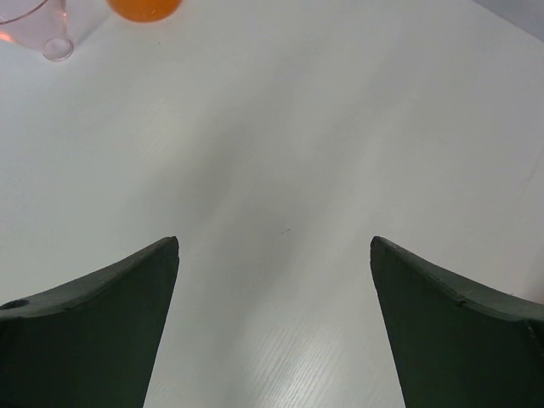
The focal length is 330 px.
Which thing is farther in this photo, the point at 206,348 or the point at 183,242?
the point at 183,242

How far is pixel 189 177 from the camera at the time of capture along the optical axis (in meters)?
0.338

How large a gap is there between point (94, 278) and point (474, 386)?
100 mm

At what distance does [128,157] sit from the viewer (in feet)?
1.112

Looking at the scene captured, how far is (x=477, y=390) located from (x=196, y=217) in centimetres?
28.6

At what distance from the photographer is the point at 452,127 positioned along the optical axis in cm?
37.4

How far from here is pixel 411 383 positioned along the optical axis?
0.105m

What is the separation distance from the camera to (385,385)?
0.303 meters

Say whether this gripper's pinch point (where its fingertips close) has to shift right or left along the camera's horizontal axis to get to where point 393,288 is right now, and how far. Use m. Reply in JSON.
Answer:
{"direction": "right", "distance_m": 0.044}

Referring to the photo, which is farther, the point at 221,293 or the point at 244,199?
the point at 244,199

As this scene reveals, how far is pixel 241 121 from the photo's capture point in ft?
1.173

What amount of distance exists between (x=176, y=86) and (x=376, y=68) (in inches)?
9.02

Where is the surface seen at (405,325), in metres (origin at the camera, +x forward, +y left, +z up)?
(0.110, -0.043, -0.040)

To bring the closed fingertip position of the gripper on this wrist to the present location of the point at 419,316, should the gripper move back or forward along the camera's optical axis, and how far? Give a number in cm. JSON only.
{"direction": "back", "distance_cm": 5.1}

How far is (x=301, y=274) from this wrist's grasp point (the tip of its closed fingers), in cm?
18.1

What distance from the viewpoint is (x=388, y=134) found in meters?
0.366

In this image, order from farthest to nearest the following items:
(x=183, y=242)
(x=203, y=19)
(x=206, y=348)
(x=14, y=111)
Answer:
1. (x=203, y=19)
2. (x=14, y=111)
3. (x=183, y=242)
4. (x=206, y=348)

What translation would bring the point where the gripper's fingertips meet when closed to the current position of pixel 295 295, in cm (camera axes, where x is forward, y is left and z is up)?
(16.7, -2.0, -6.8)

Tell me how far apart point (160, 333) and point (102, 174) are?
25.6 cm

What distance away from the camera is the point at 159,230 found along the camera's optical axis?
1.060 feet

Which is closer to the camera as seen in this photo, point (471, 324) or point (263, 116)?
point (471, 324)

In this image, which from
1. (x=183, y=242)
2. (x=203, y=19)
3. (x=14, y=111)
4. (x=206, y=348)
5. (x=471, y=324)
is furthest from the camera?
(x=203, y=19)

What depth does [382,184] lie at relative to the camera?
351 millimetres

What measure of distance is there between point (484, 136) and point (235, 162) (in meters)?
0.282

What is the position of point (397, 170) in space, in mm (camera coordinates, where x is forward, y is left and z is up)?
(356, -130, 38)

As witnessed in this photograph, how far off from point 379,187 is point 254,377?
0.730 feet

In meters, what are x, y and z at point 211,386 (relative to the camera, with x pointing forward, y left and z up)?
(0.293, 0.057, -0.160)
